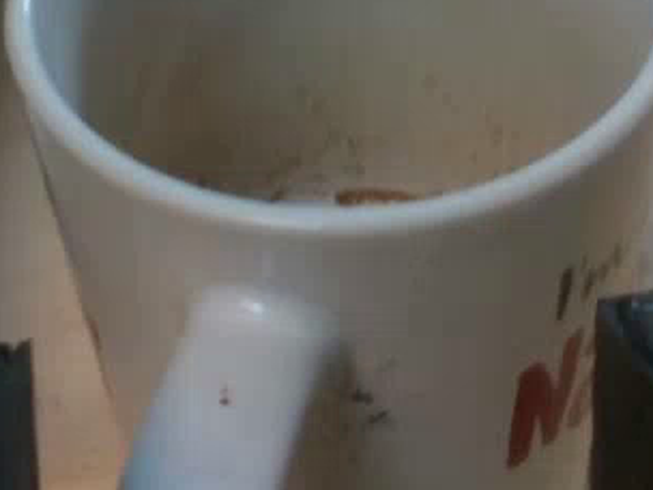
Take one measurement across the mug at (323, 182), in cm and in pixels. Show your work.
True size ≈ 7.8 cm
Opposite edges: (27, 113), (627, 253)
Size in the image = √((627 - 27)² + (253 - 113)²) = 616 px
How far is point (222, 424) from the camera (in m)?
0.134
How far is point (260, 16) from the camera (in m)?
0.209
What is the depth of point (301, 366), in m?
0.140
